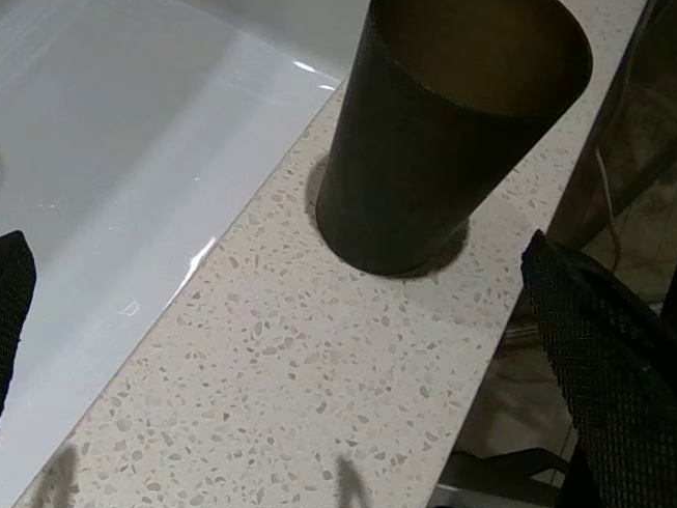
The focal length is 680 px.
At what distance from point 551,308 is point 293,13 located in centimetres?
44.2

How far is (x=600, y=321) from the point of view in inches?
4.12

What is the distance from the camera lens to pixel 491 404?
1306 millimetres

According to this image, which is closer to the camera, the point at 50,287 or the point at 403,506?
the point at 403,506

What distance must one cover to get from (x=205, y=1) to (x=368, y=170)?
336 mm

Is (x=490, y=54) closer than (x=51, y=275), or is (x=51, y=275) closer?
(x=490, y=54)

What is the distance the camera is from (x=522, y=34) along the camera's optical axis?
262 millimetres

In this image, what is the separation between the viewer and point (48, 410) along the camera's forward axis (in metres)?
0.372

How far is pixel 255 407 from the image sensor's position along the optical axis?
267 mm

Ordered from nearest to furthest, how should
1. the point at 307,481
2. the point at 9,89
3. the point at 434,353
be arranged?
the point at 307,481 → the point at 434,353 → the point at 9,89

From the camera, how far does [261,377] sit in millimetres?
274

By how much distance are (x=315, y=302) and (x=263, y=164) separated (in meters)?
0.217

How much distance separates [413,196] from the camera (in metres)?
0.265

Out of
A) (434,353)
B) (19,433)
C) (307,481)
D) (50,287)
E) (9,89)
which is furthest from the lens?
(9,89)

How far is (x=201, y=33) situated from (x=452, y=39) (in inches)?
12.93

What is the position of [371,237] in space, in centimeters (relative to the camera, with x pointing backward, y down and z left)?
(-29.4, -0.7, -1.2)

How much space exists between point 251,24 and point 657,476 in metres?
0.500

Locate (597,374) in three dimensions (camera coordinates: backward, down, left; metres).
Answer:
(-0.101, 0.017, -0.036)

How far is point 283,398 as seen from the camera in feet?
0.893

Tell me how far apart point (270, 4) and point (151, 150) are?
0.141 meters

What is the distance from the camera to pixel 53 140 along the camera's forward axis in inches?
18.99

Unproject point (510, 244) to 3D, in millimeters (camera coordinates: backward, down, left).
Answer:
(-341, -4, -80)

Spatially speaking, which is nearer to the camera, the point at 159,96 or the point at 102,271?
the point at 102,271
